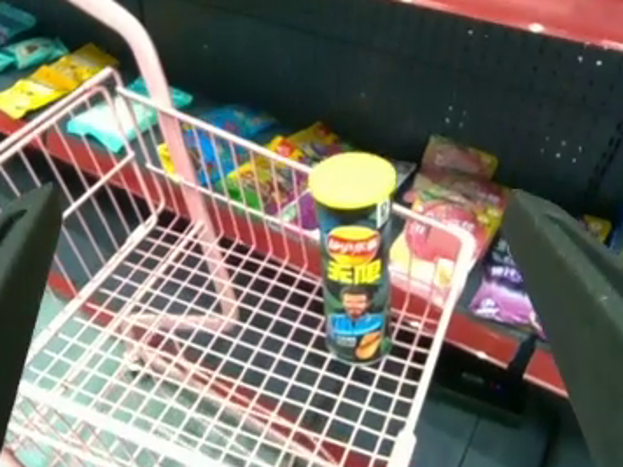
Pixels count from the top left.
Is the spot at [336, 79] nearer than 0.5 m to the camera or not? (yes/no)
No

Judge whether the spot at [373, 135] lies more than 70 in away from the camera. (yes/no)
No

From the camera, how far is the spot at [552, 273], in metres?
Close to 0.111 m.

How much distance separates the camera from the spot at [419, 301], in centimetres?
Close to 76.0 cm.

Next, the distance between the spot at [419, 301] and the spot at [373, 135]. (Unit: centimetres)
Estimated: 35.4 cm.

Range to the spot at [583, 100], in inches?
32.4 in.

